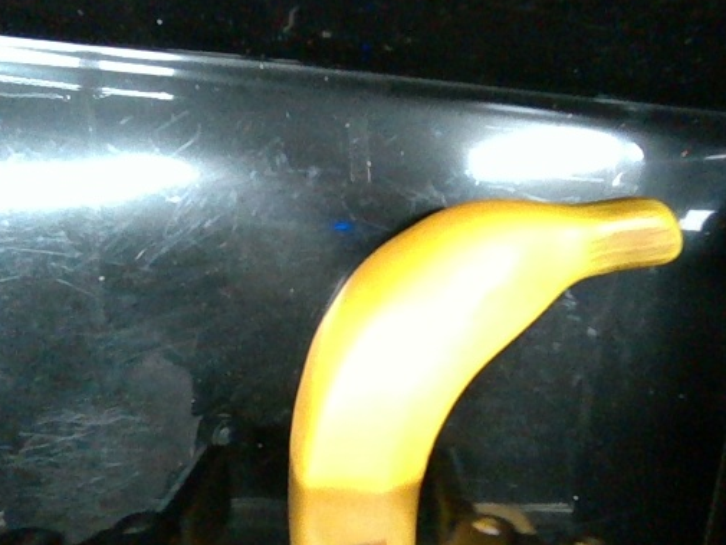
- Need to know if the glossy tray floor at <115, 292> is further from the camera than the surface at <551, 2>. (yes/no)
- yes
- In this picture, how far from the camera is the banana at <430, 332>? Answer in mm. A rough figure will do.
- 118 mm
- The glossy tray floor at <115, 292> from the banana at <430, 332>, distance? Answer in mm. A rough figure will do.
- 96 mm
- Which would the camera see as farther away: the surface at <564, 478> or the surface at <710, 36>?
- the surface at <564, 478>
- Compute the norm of the vector from the surface at <74, 150> to the surface at <551, 2>. Answer in mm. A rough figure will do.
- 127 mm
